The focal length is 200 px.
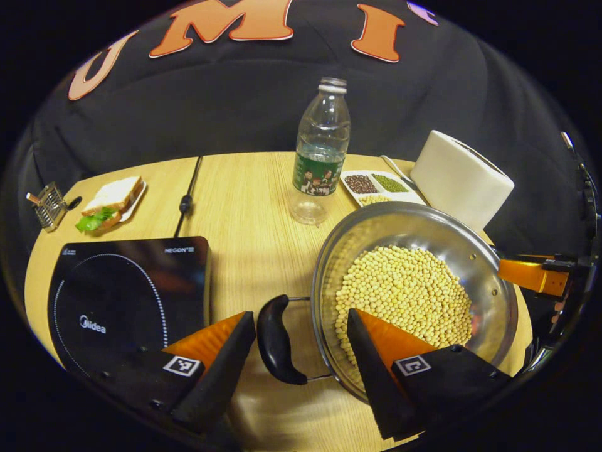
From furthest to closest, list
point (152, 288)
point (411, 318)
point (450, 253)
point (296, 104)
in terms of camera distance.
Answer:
point (296, 104)
point (450, 253)
point (411, 318)
point (152, 288)

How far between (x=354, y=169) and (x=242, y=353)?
0.462 meters

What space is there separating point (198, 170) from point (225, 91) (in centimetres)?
21.4

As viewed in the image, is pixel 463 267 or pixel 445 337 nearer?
pixel 445 337

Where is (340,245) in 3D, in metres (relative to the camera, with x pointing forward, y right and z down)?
(0.192, 0.038, 0.022)

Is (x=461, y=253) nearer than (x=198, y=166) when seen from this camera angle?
Yes

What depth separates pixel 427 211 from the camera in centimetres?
23.5

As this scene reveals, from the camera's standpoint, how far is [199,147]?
16.73 inches

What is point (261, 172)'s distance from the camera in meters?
0.395

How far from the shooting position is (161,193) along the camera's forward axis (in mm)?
317

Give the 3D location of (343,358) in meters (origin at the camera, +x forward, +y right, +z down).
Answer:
(0.144, 0.041, 0.139)

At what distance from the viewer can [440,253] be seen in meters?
0.247

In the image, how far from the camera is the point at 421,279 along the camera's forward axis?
226 mm

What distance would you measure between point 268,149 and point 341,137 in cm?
32.2

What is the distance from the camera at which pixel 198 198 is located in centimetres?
32.1

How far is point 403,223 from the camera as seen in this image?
24.4 centimetres

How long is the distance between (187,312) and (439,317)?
28.1cm
